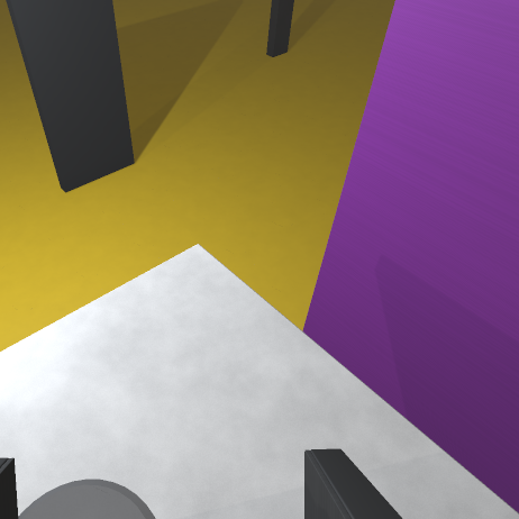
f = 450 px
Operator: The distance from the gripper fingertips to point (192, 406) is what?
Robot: 22.8 cm.
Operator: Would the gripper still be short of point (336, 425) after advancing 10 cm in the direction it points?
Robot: Yep.
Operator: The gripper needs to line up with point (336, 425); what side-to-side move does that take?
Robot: 11.9 cm to the right.
